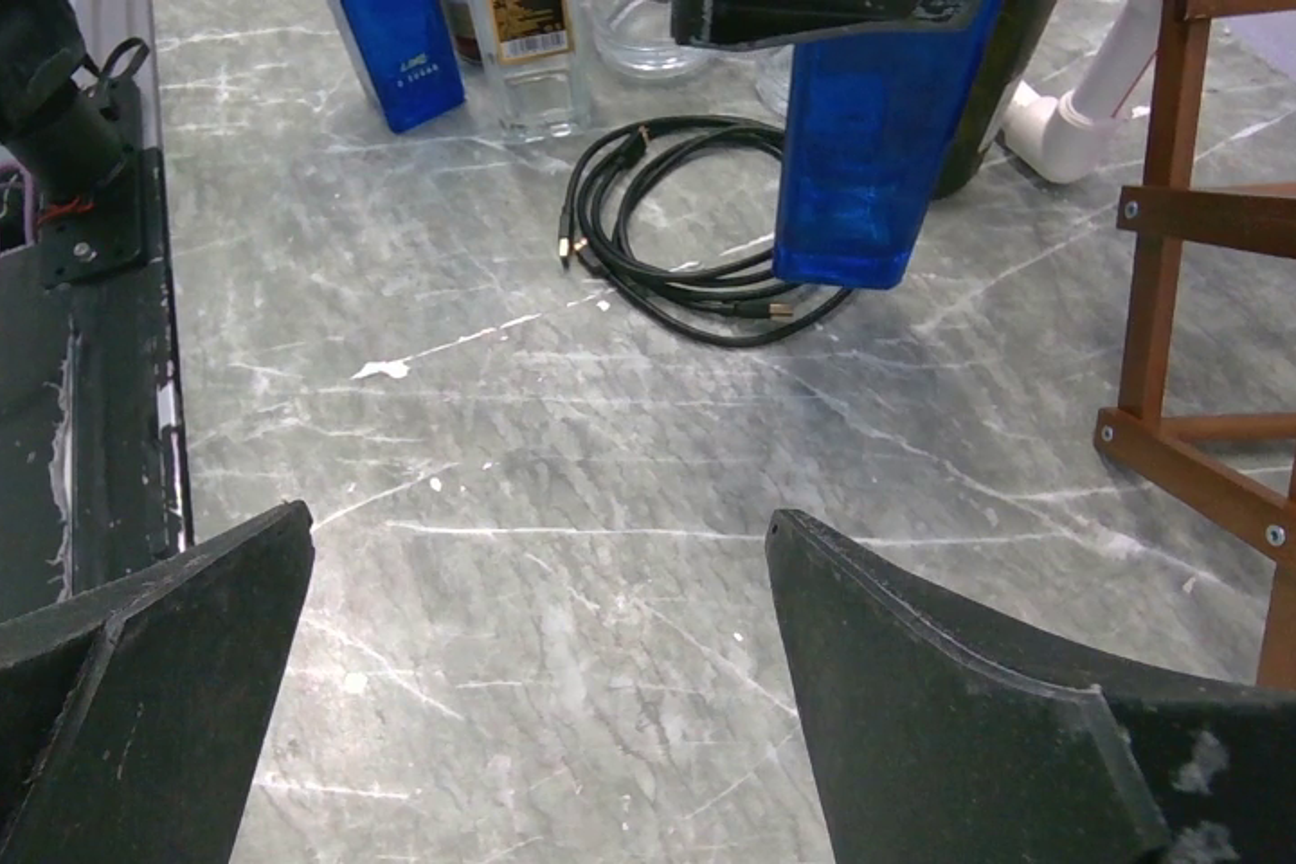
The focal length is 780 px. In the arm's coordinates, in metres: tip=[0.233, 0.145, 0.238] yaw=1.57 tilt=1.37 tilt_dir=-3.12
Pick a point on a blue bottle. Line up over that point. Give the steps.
Blue bottle: at (882, 81)
Spot straight below the gripper: (613, 714)
Offset right in the image ≈ 0.113 m
Offset up in the image ≈ 0.188 m
Image right, in the arm's axes = (cos(yaw), sin(yaw)) = (cos(1.57), sin(1.57)) = (0.001, 1.000)
Image up, in the arm's axes = (-sin(yaw), cos(yaw)) = (-1.000, 0.001)
Move = offset right × image right + offset up × image up = 0.113 × (0.001, 1.000) + 0.188 × (-1.000, 0.001) = (-0.188, 0.113) m
New position = tip + move = (0.233, 0.145) + (-0.188, 0.113) = (0.045, 0.258) m
Distance to move = √((-0.188)² + 0.113²) = 0.219 m
Already lined up (within 0.02 m)? 0.219 ≥ 0.02, so no
